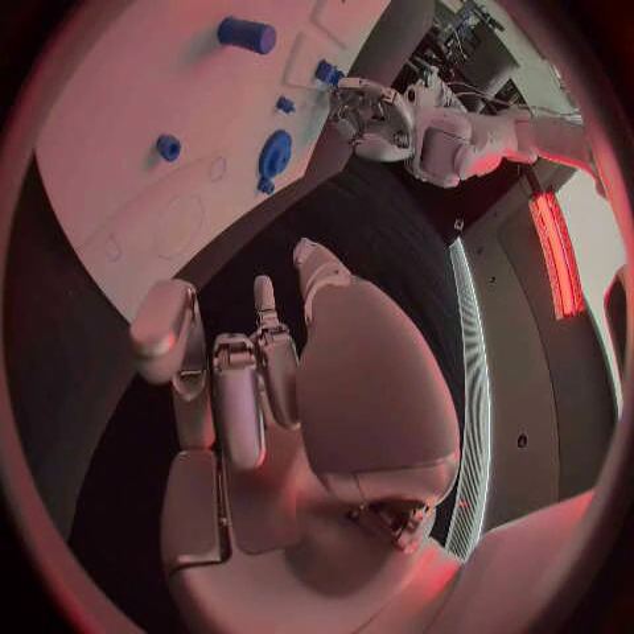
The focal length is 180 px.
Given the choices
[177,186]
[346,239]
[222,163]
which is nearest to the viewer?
[177,186]

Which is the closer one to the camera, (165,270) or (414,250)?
(165,270)

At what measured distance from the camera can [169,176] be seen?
9.9 centimetres

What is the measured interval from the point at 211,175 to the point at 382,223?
144.3 centimetres

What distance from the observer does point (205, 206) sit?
0.163 metres

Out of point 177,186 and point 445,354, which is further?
point 445,354

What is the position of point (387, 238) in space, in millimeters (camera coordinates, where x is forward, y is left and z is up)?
(1263, -591, 490)

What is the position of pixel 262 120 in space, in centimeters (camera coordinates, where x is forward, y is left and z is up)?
(14.7, 5.5, 17.5)

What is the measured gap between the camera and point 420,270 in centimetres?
132.3

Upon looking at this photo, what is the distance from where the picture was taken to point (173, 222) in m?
0.132

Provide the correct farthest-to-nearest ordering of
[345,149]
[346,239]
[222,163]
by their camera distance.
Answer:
[346,239] > [345,149] > [222,163]

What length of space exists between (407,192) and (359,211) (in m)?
1.475

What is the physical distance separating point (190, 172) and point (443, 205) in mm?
2926

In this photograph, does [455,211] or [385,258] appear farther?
[455,211]

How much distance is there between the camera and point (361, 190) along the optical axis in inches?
54.61

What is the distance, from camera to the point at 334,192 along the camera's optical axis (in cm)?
119.5

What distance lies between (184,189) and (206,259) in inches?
4.92

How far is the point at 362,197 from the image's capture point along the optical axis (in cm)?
135.0

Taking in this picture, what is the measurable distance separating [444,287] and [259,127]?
186.5 cm

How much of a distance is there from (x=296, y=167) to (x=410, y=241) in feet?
4.960

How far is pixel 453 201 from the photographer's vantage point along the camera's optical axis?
6.075 ft

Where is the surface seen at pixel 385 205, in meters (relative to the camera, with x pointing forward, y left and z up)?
(1.492, -0.700, 0.854)

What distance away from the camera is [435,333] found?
1101mm
